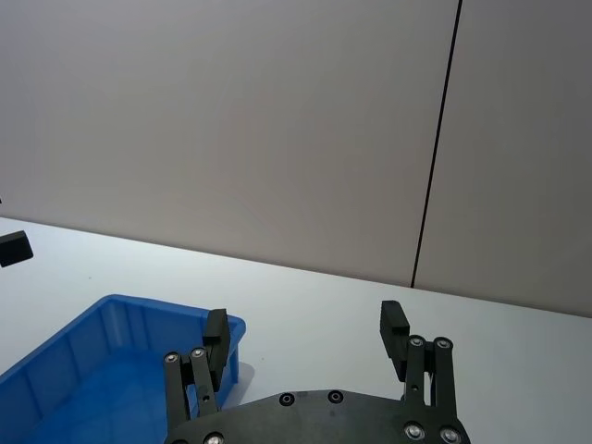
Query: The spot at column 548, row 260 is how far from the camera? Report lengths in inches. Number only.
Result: 19.5
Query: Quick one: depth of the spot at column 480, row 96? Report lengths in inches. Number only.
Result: 17.9
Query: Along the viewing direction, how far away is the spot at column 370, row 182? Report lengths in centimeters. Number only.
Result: 54.1
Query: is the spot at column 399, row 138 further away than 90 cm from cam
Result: Nope
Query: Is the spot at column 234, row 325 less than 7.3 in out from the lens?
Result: Nope
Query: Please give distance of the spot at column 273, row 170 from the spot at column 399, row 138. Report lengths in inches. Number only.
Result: 7.8
